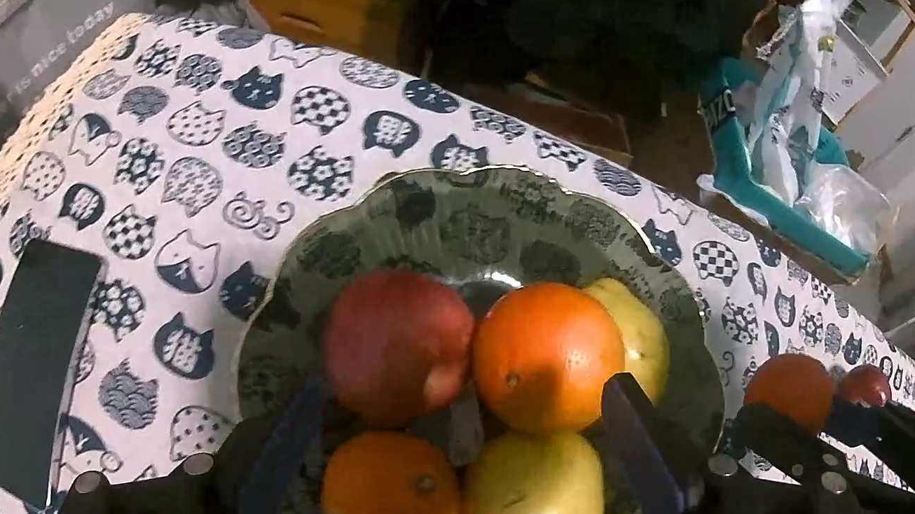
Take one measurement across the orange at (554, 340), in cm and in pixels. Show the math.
Actual size ≈ 6.2 cm
Edge pixels: (511, 427), (579, 291)
Apparent size = √((579 − 511)² + (427 − 291)²) = 152 px
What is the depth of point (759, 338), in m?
0.261
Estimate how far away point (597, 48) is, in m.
0.534
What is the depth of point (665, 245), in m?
0.289
